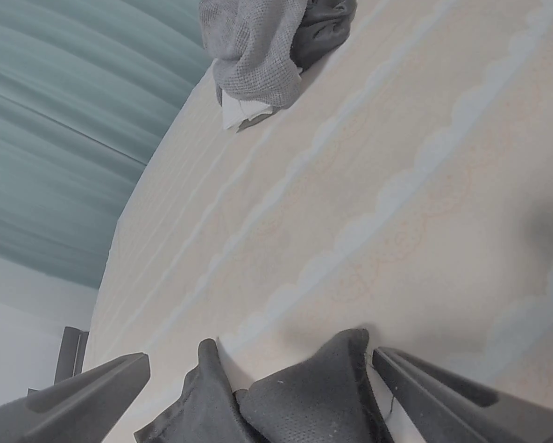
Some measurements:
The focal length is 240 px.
the point at [359, 50] depth (from camera) (metres) = 0.181
the point at [322, 236] camera depth (metres) = 0.138
the point at [113, 325] depth from viewpoint (metres) = 0.472
direct distance the point at [113, 325]–the point at [153, 62] (metres) = 1.340
the point at [92, 297] distance from viewpoint (metres) = 2.104
the point at [163, 215] distance from viewpoint (metres) = 0.436
the point at [153, 62] camera distance (metres) = 1.112
